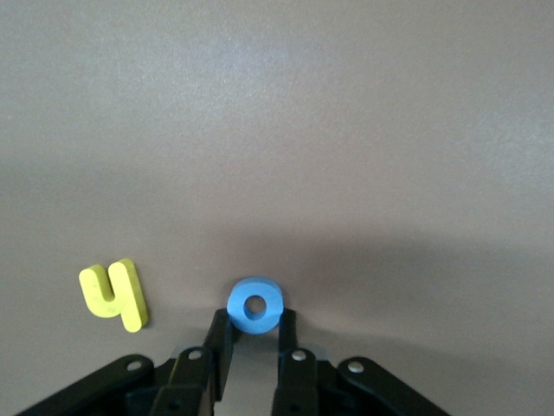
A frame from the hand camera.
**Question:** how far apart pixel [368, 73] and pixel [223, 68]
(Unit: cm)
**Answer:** 6.3 cm

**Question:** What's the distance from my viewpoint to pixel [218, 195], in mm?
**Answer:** 153 mm

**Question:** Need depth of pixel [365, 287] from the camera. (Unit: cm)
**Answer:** 15.5 cm

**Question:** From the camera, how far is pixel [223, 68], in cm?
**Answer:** 14.7 cm

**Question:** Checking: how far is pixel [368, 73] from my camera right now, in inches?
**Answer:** 5.7 in

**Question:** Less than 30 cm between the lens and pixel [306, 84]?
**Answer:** Yep

